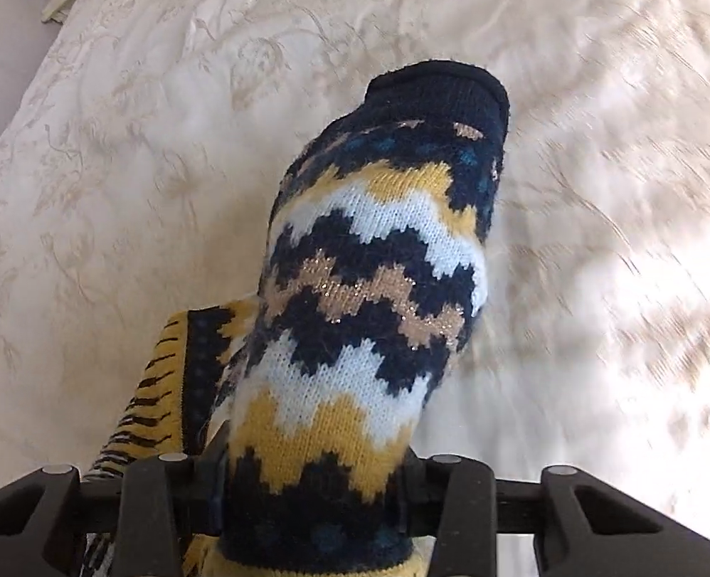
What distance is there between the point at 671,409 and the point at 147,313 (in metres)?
0.302

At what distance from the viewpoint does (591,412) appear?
173 mm

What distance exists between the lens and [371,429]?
0.102 m

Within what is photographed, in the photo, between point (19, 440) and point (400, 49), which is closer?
point (400, 49)

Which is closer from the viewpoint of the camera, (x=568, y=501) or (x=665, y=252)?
(x=568, y=501)

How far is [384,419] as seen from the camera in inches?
4.07

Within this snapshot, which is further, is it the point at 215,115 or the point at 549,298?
the point at 215,115

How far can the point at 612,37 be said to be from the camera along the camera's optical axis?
212 millimetres

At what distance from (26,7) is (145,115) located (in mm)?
1340

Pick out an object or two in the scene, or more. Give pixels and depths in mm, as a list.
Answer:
- sweater (371,288): 109 mm
- cream bedspread (173,146): 362 mm

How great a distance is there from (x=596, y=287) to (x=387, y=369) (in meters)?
0.120

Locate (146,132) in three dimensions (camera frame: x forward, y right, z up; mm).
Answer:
(408, -172, 133)

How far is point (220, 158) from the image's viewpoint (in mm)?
328

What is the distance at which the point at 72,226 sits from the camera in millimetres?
443

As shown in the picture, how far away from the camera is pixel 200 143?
34.3cm

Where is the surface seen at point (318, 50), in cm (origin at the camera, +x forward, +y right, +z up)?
(32.2, -2.1, 15.5)

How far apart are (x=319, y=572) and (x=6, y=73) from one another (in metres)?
1.632

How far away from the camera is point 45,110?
0.601 meters
